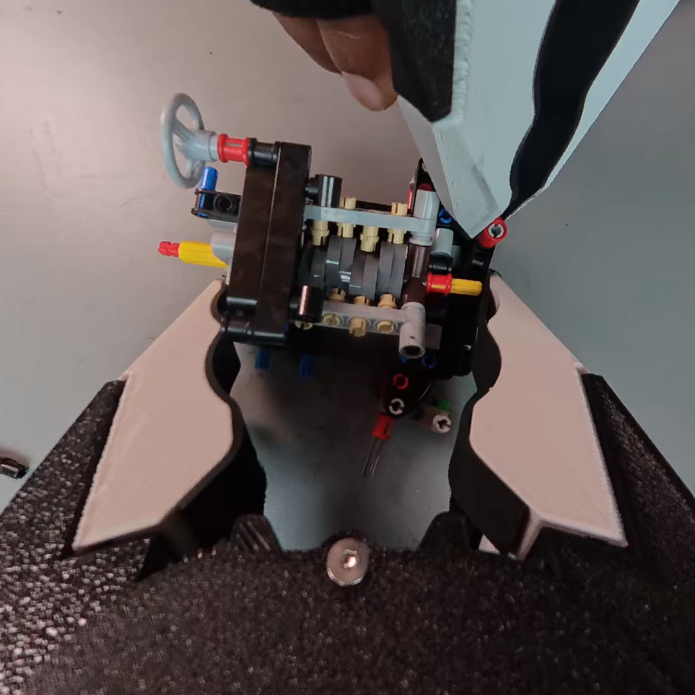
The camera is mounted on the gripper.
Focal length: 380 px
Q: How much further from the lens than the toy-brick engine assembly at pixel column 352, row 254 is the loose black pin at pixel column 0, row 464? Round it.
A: 3 cm
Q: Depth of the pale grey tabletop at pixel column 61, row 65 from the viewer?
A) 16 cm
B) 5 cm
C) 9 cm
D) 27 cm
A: A
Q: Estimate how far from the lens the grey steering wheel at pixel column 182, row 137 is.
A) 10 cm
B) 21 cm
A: A
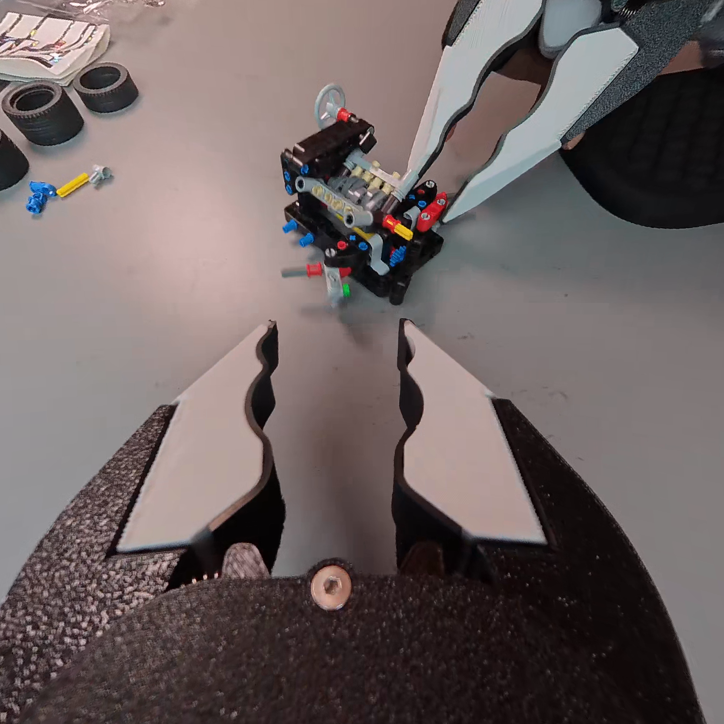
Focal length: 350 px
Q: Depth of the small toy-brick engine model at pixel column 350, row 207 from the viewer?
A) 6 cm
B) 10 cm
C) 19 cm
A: C
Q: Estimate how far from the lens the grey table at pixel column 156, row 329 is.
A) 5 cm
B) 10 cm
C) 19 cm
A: C
